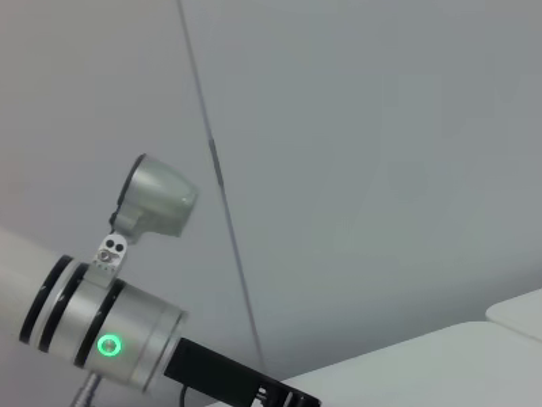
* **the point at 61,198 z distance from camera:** 739 millimeters
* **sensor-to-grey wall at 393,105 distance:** 805 millimeters
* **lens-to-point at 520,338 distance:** 733 millimeters
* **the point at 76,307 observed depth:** 466 millimeters
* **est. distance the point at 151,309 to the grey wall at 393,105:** 409 millimeters
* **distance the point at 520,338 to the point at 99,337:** 422 millimeters
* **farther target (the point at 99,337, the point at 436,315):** the point at 436,315
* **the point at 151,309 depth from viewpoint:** 480 millimeters
